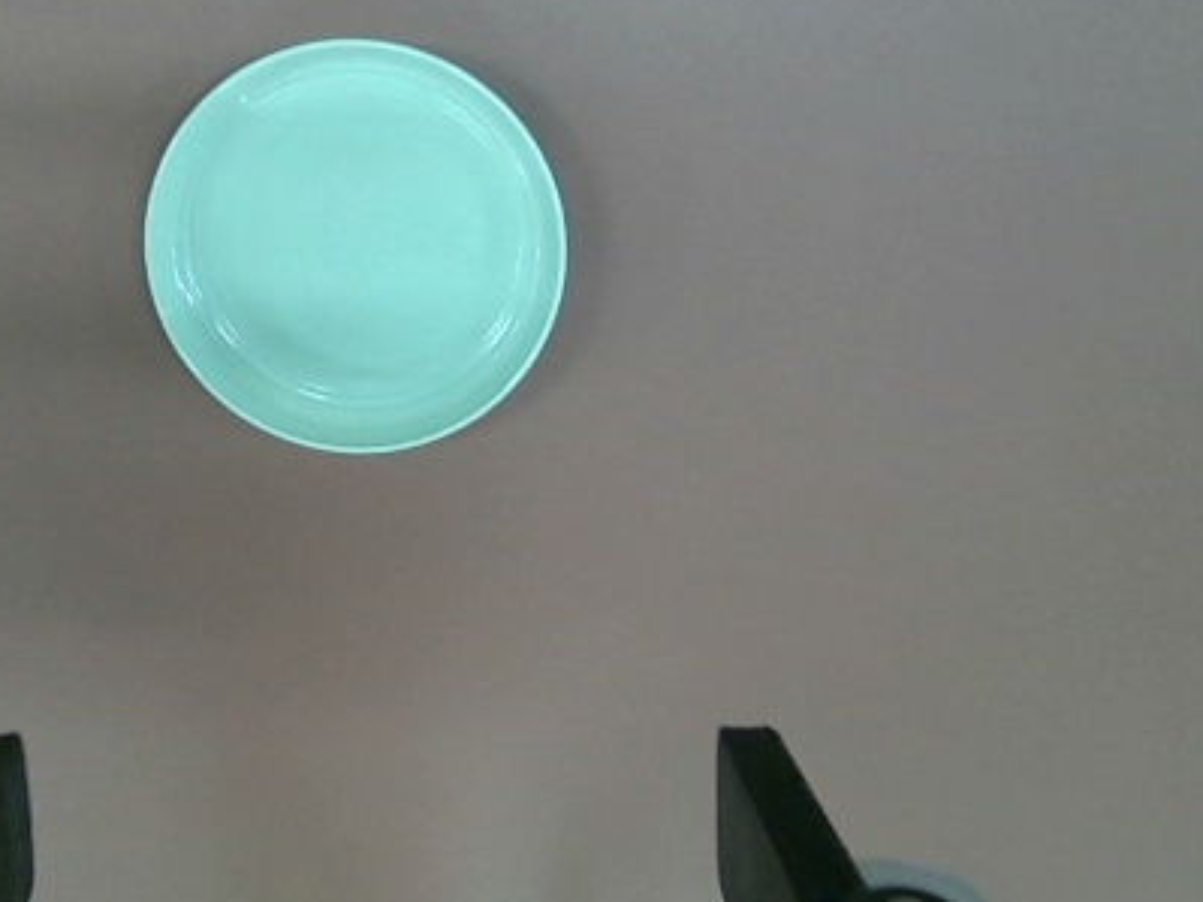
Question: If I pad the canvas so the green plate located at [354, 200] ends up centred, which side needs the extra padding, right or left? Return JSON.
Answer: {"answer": "left"}

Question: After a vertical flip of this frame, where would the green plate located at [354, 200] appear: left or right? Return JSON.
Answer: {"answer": "left"}

